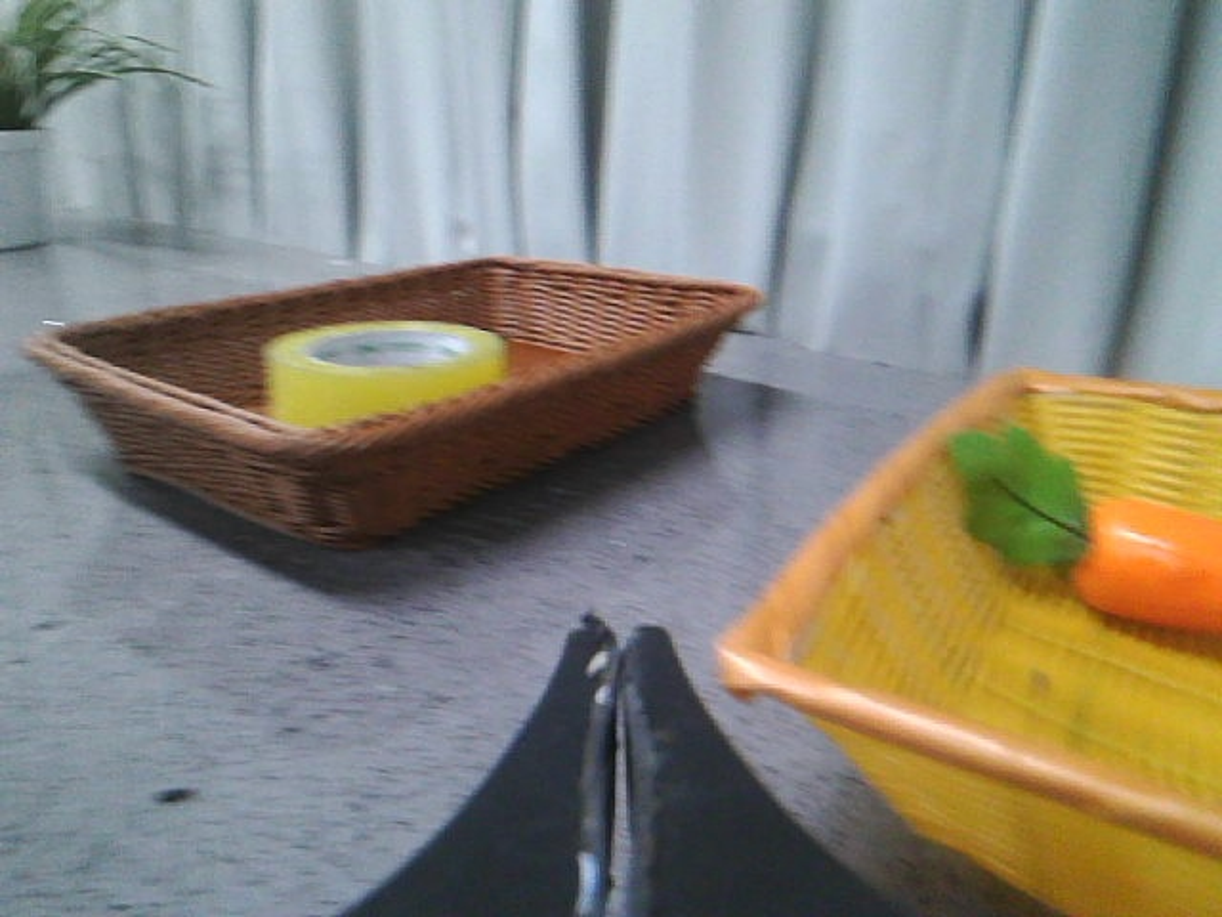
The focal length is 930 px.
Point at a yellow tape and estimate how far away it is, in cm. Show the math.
Position in the image: (333, 373)
Endpoints: (268, 387), (502, 340)
Span in pixels = √((502 − 268)² + (387 − 340)²) = 239 px
True span ≈ 11.0 cm
Distance from the camera = focal length × true span / span in pixels = 930 × 11.0 / 239 = 42.8 cm
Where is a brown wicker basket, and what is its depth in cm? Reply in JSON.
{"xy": [329, 476], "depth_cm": 34.7}
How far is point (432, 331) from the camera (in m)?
0.492
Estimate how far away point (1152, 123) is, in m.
0.545
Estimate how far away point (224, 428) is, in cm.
34.2
